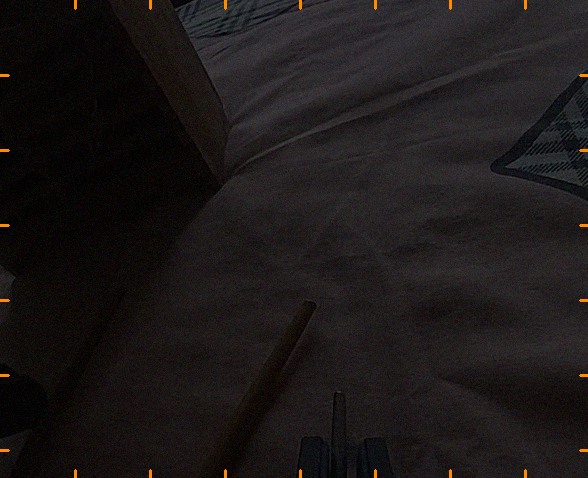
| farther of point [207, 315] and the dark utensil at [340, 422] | point [207, 315] |
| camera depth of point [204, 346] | 16.8 centimeters |
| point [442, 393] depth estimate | 12.5 centimeters |
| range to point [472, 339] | 13.3 centimeters |
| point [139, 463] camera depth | 14.5 centimeters |
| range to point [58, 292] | 22.9 centimeters |
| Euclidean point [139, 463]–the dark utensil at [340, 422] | 6.6 centimeters |
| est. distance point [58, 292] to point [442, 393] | 18.3 centimeters |
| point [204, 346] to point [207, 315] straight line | 1.3 centimeters |
